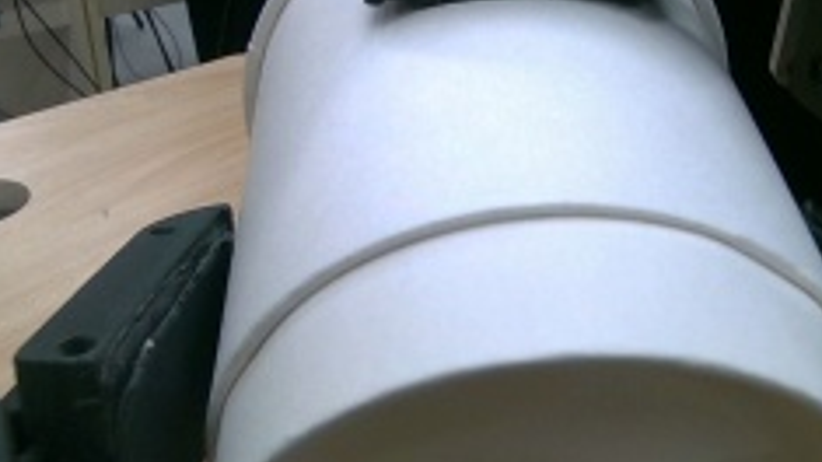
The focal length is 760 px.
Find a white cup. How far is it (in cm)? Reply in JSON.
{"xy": [547, 428], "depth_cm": 5.6}
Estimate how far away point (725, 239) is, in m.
0.060
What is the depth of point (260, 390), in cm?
6.1
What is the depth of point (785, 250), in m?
0.062
